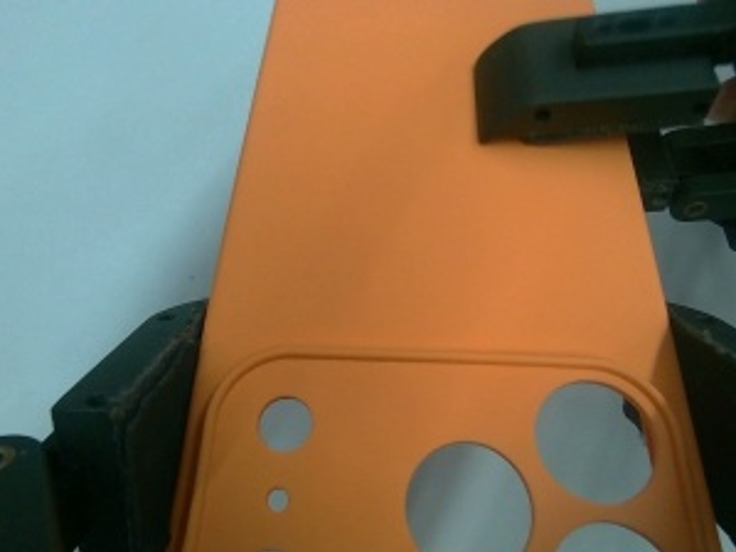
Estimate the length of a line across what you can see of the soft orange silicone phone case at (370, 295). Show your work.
Physical span ~ 6.9 cm
Edge pixels: (212, 295), (663, 295)
Apparent span = 663 - 212 = 451 px
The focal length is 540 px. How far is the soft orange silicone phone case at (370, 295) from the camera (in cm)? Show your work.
Distance from the camera = focal length * physical span / apparent span = 540 * 6.9 / 451 = 8.3 cm
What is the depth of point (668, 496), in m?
0.07
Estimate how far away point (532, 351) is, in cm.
7.8
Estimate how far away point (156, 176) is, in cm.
21.5
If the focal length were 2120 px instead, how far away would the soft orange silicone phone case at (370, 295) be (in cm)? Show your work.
Distance from the camera = focal length * physical span / apparent span = 2120 * 6.9 / 451 = 32.4 cm
